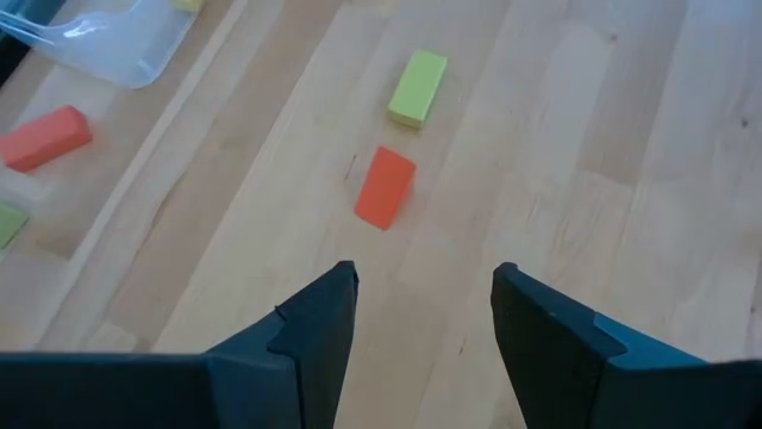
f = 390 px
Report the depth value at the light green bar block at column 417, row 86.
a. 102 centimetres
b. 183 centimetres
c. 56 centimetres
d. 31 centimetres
d.
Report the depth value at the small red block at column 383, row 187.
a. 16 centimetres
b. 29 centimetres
b.
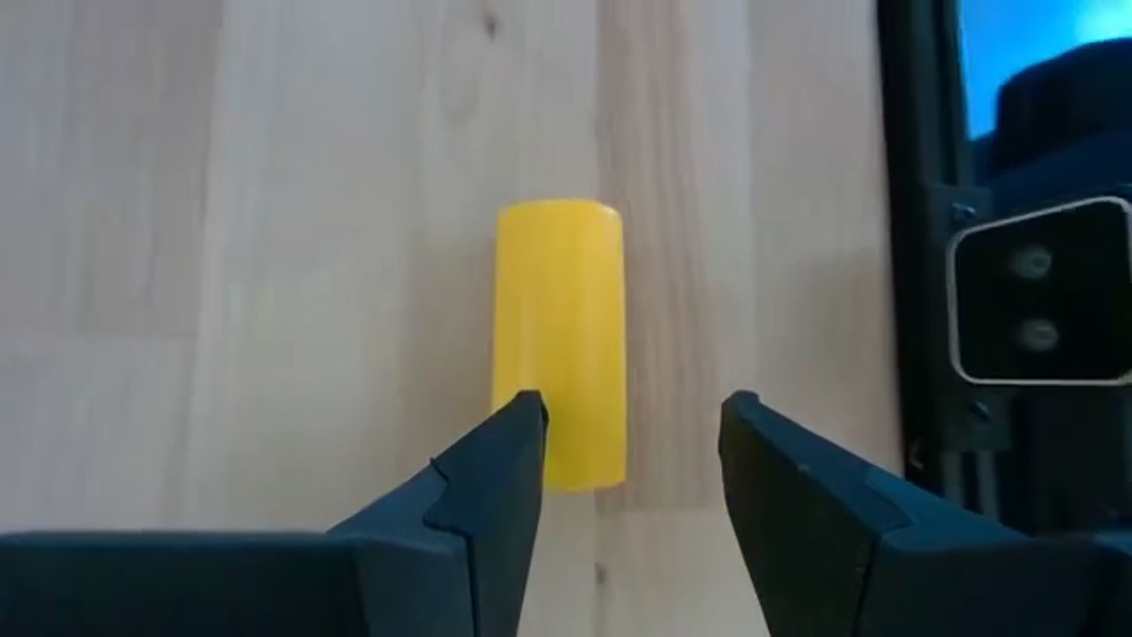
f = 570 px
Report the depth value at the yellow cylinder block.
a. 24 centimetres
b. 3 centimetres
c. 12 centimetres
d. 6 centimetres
c.
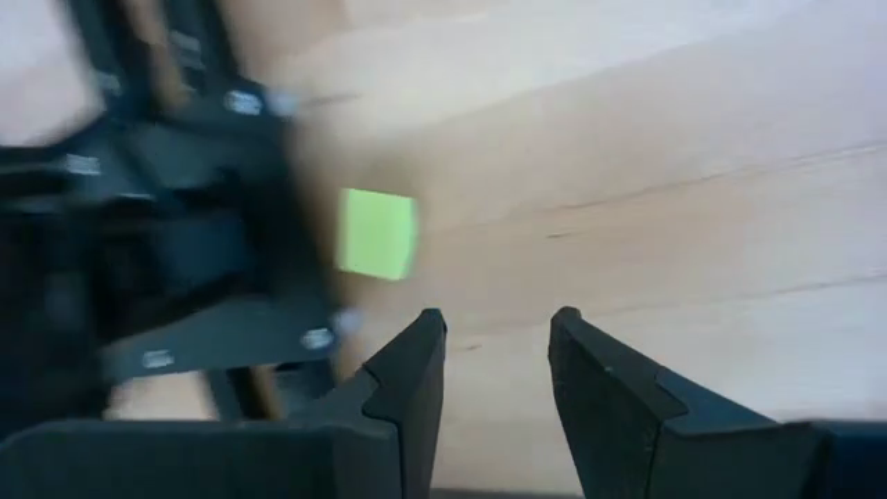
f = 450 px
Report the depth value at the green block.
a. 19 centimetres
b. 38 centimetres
a.
